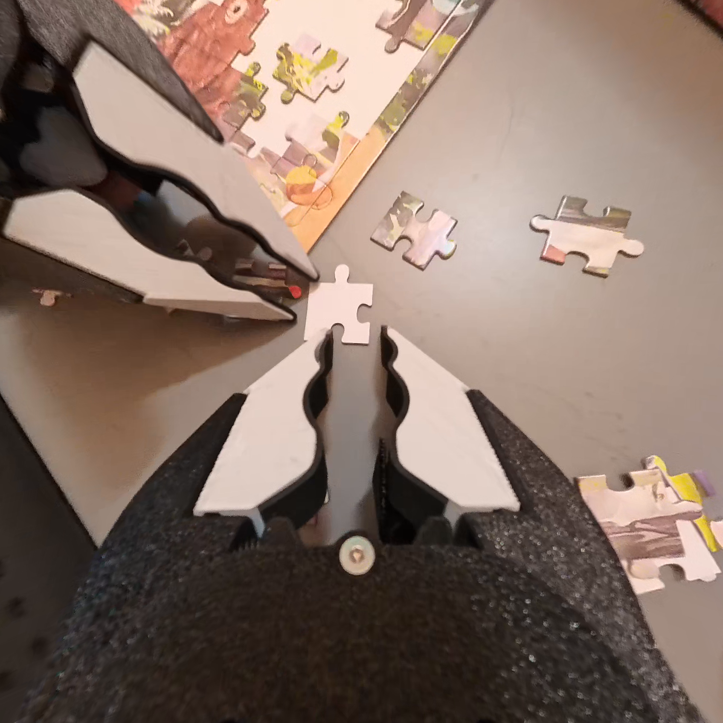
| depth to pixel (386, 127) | 0.17 metres |
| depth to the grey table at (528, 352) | 0.15 metres |
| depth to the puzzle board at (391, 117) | 0.17 metres |
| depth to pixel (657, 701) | 0.04 metres |
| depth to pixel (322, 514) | 0.15 metres |
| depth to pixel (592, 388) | 0.14 metres |
